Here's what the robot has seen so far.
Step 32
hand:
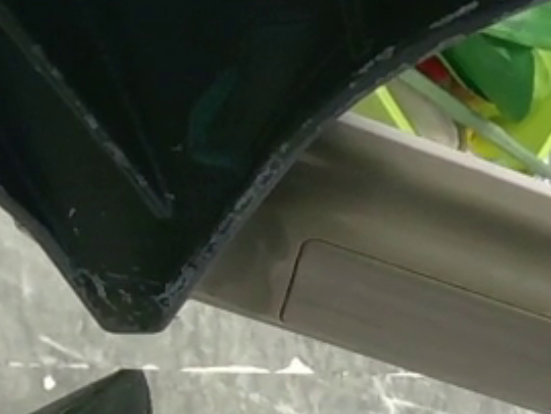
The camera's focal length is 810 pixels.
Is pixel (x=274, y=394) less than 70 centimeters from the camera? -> Yes
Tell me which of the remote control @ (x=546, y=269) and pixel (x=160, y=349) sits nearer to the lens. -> The remote control @ (x=546, y=269)
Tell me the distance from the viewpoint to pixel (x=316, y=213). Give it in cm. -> 13.5 centimeters
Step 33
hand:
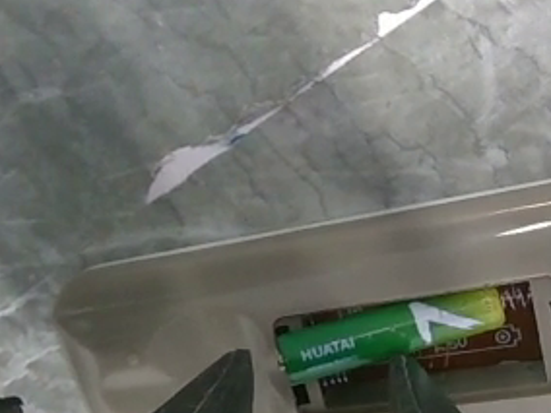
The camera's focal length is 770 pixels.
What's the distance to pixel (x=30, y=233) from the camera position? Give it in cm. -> 18.9 centimeters
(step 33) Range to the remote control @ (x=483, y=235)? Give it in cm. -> 14.0 centimeters
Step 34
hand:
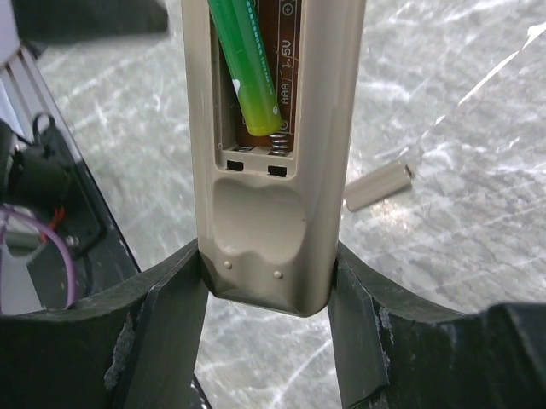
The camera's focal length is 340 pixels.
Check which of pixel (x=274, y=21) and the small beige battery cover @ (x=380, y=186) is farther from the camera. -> The small beige battery cover @ (x=380, y=186)
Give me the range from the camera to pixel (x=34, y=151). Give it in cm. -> 44.4 centimeters
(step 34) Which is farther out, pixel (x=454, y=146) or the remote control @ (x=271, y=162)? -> Pixel (x=454, y=146)
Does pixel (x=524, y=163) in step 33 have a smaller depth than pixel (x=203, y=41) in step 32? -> No
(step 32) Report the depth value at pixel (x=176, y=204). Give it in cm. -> 12.4 centimeters
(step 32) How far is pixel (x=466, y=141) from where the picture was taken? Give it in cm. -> 51.0 centimeters
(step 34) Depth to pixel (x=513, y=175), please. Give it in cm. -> 25.5 centimeters
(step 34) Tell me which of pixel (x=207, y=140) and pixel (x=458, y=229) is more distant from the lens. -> Pixel (x=458, y=229)
